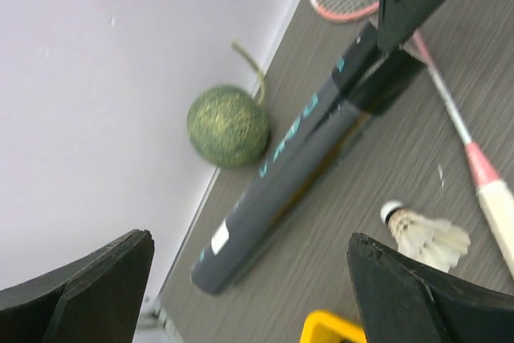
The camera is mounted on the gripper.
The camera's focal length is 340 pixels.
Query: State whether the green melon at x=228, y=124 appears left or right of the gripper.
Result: Horizontally, the green melon at x=228, y=124 is offset from the gripper to the left.
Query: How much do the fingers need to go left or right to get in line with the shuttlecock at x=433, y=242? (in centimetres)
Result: The TCP must translate sideways to align with the shuttlecock at x=433, y=242, by 16.0 centimetres to the right.
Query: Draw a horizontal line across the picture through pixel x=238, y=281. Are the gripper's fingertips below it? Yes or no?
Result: No.
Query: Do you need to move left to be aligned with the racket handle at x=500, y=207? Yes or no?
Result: No.
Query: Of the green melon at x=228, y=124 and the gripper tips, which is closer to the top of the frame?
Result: The green melon at x=228, y=124 is closer to the top edge than the gripper tips.
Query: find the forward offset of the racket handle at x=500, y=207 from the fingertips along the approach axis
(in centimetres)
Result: Depth-wise, along the approach, the racket handle at x=500, y=207 lies in front of the fingers by 9.2 centimetres.
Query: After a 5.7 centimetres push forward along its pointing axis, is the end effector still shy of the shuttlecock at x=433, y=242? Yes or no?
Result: Yes.
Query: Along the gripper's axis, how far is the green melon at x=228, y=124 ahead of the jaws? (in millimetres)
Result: Ignoring sideways offset, the green melon at x=228, y=124 is ahead of the fingertips along the gripper's pointing direction by 275 millimetres.
